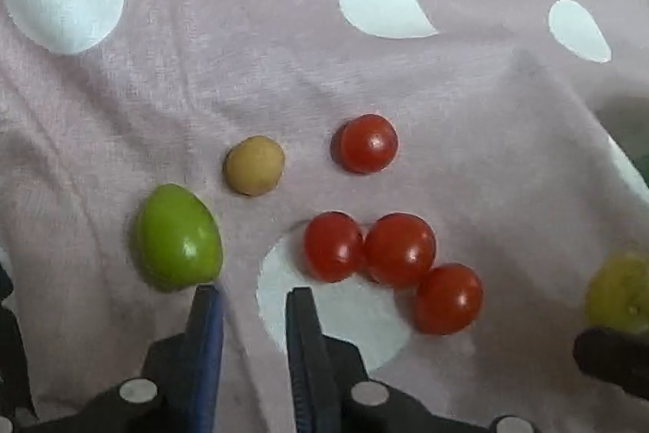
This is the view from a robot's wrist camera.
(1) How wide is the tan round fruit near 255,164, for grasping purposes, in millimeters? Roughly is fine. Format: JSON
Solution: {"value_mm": 25}
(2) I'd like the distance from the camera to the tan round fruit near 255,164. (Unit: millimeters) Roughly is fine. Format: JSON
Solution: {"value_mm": 208}
